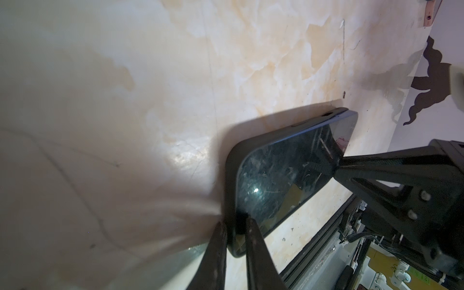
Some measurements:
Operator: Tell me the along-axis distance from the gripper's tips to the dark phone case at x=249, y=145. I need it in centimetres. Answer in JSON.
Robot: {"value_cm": 1.0}
